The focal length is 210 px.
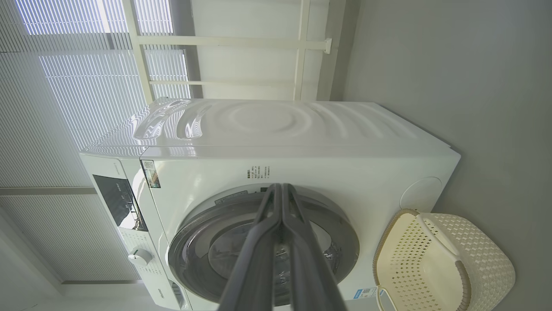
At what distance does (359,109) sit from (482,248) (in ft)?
1.672

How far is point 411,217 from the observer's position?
50.2 cm

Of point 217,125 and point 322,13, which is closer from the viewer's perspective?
point 217,125

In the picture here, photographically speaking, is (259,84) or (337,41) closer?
(337,41)

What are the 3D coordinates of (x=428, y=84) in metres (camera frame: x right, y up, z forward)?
(0.446, 0.255, 0.593)

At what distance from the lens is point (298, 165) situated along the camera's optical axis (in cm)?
44.6

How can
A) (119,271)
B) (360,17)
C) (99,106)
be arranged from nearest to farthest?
(360,17)
(99,106)
(119,271)

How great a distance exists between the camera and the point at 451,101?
51.8 centimetres

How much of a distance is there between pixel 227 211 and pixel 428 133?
23.12 inches

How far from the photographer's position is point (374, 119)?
64.7 cm

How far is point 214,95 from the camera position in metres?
1.309

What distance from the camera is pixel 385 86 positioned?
80.1cm

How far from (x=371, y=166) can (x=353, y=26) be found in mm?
908

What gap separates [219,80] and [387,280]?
4.209 feet

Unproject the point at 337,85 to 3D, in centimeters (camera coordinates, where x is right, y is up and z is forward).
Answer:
(34.6, 47.7, 115.0)

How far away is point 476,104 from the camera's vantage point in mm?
454

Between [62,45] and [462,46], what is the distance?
1.935m

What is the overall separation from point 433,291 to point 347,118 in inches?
22.03

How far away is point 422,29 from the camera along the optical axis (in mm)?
607

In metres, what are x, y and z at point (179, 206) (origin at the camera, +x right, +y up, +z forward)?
(-0.216, -0.077, 0.476)

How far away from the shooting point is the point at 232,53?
1.194m

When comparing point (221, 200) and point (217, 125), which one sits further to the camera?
point (217, 125)

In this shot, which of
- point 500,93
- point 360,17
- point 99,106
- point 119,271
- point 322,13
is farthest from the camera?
point 119,271
